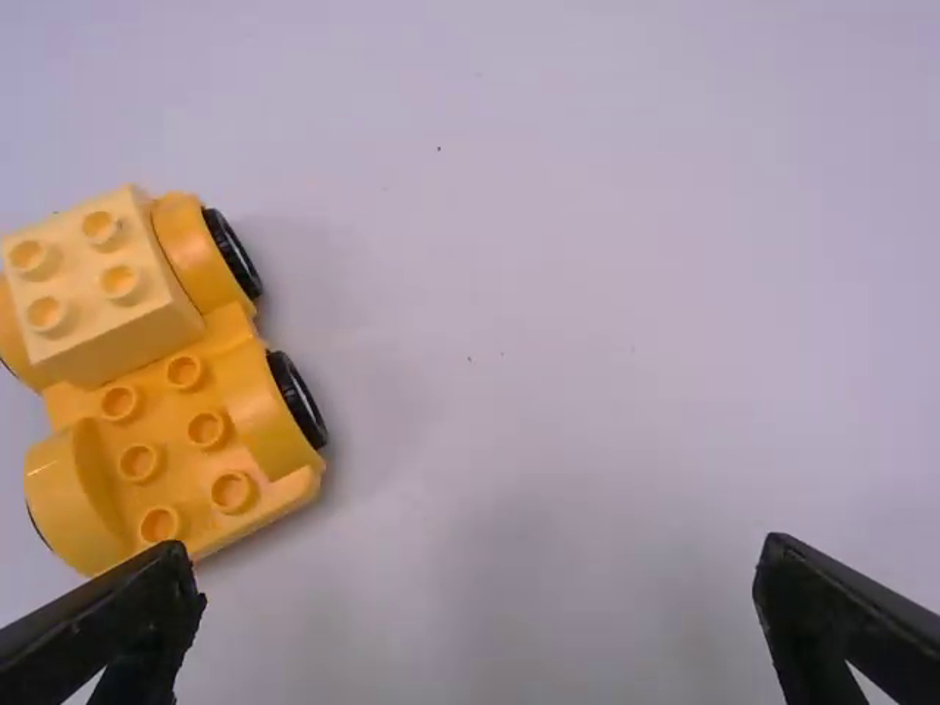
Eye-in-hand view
lateral correction for the light yellow brick near x=103, y=284 - Left
the light yellow brick near x=103, y=284 along-axis offset from the jaw tips - 48 mm
Tool tip up/down in camera frame to the light yellow brick near x=103, y=284 - Up
